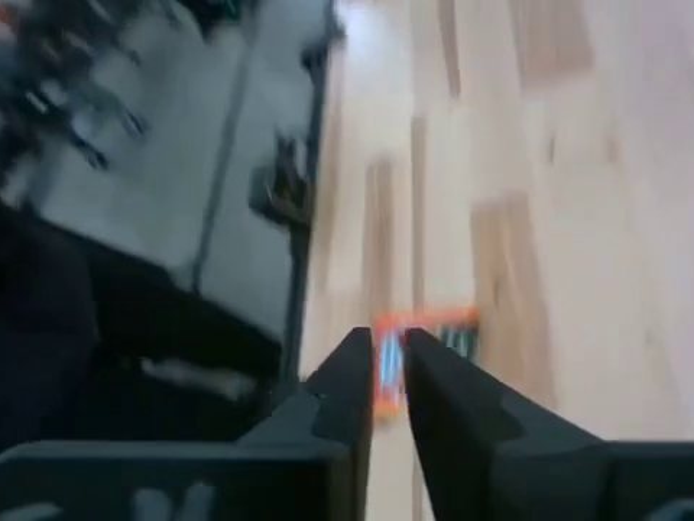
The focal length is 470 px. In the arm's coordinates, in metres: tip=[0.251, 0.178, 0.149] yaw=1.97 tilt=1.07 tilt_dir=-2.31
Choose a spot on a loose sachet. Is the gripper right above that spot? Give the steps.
Loose sachet: at (389, 365)
Spot straight below the gripper: (576, 452)
Gap right in the image ≈ -0.097 m
Gap up in the image ≈ 0.064 m
Image right, in the arm's axes = (cos(yaw), sin(yaw)) = (cos(1.97), sin(1.97)) = (-0.389, 0.921)
Image up, in the arm's axes = (-sin(yaw), cos(yaw)) = (-0.921, -0.389)
Move = gap right × image right + gap up × image up = -0.097 × (-0.389, 0.921) + 0.064 × (-0.921, -0.389) = (-0.021, -0.114) m
Goal = tip + move = (0.251, 0.178) + (-0.021, -0.114) = (0.230, 0.064) m
Length of the move = √((-0.021)² + (-0.114)²) = 0.116 m
Lined up (within 0.02 m)? 0.116 ≥ 0.02, so no
